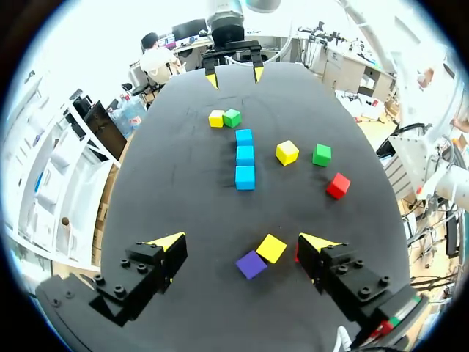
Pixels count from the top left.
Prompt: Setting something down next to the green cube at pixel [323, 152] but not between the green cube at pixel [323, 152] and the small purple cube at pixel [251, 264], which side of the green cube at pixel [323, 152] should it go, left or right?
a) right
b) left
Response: a) right

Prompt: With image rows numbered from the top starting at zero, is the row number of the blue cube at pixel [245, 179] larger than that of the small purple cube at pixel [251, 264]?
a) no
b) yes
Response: a) no

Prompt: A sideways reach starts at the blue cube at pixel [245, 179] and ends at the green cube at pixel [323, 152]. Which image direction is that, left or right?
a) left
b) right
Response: b) right

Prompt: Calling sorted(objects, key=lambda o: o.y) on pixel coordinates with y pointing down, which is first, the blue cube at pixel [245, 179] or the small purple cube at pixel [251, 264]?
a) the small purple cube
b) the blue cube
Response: b) the blue cube

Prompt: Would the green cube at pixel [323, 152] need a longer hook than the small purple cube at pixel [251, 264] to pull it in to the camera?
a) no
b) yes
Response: b) yes

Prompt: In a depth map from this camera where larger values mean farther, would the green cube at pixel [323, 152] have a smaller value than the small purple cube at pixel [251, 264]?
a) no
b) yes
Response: a) no

